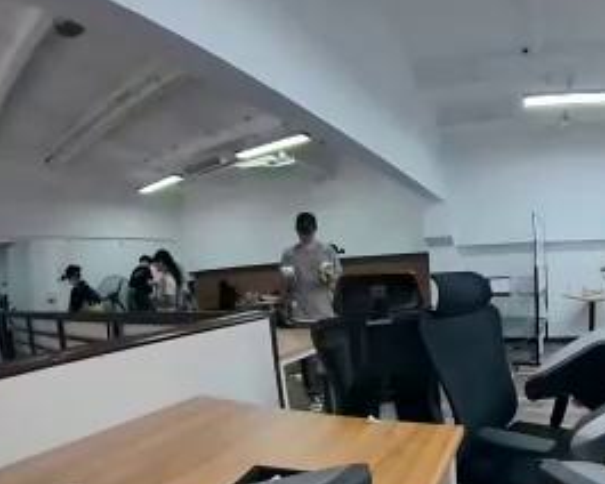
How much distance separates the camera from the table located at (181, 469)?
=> Estimated at 75 cm.
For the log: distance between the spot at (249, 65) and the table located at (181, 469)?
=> Straight line: 172 cm.
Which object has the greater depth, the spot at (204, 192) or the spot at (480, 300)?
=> The spot at (204, 192) is further away.
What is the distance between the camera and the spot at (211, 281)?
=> It's 634 cm away.
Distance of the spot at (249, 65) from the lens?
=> Its depth is about 178 cm.
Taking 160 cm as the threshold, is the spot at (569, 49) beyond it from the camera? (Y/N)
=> Y
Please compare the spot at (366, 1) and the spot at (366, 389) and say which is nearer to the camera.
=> The closer one is the spot at (366, 389).
